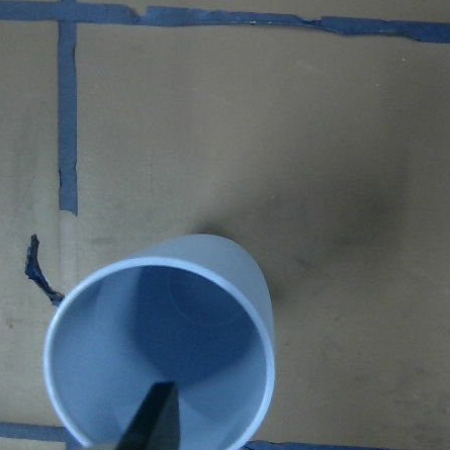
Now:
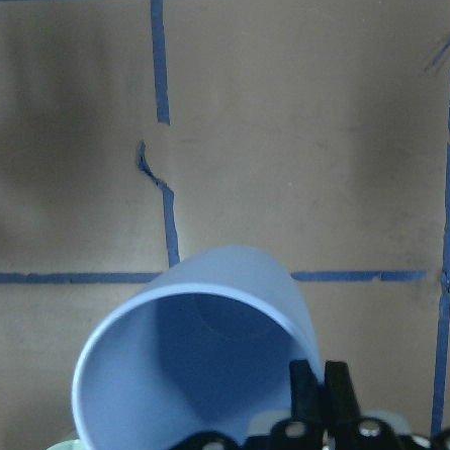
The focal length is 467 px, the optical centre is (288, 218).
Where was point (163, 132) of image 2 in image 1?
[66, 225]
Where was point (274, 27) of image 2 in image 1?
[243, 85]
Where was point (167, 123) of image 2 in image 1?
[73, 212]
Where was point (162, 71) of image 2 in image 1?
[69, 135]
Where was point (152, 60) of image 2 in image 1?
[55, 117]
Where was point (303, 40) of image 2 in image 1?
[286, 107]
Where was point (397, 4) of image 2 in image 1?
[430, 66]
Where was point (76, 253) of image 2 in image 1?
out of view
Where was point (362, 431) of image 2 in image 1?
on the gripper
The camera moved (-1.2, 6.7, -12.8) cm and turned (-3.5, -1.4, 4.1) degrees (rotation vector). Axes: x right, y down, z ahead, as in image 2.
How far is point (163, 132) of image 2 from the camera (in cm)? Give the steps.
In image 1: (66, 225)
Lens distortion: small
Corrected for the turn = (66, 225) rotated by (3.5, 1.4, -4.1) degrees = (80, 212)
Shift in x = 80 − 163 = -83 px
Pixels from centre = 80 − 288 = -208 px
Depth = (focal length × move right − pixels from centre × move ahead) / shift = (467 × (-1.2) − (-208) × (-12.8)) / (-83) = (-560.4 − 2662.4) / (-83) = -3222.8 / (-83) = 38.8 cm
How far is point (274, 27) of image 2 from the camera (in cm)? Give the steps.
In image 1: (243, 85)
Lens distortion: small
Corrected for the turn = (243, 85) rotated by (3.5, 1.4, -4.1) degrees = (243, 57)
Shift in x = 243 − 274 = -31 px
Pixels from centre = 243 − 288 = -45 px
Depth = (focal length × move right − pixels from centre × move ahead) / shift = (467 × (-1.2) − (-45) × (-12.8)) / (-31) = (-560.4 − 576) / (-31) = -1136.4 / (-31) = 36.7 cm
